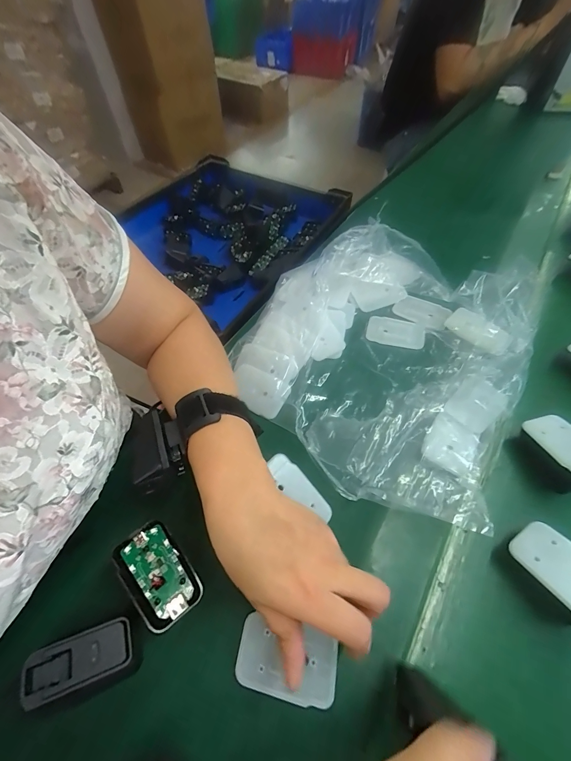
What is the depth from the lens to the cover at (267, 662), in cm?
22.8
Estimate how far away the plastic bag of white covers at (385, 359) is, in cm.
34.0
